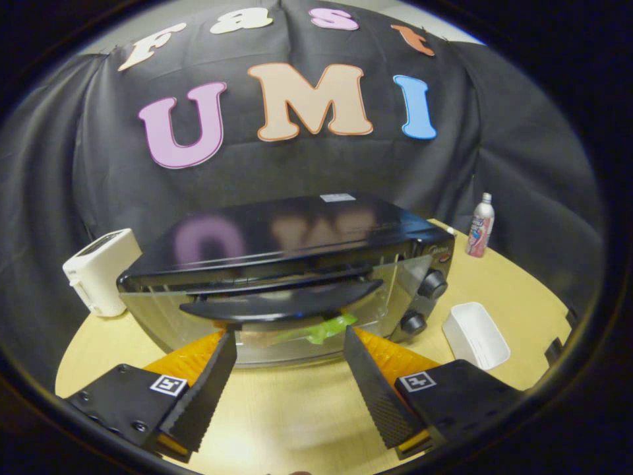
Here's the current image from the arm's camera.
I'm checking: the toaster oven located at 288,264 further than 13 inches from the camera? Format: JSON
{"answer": false}
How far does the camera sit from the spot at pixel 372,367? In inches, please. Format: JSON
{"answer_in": 3.4}
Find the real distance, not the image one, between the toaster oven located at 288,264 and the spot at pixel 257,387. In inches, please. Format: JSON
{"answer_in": 7.9}
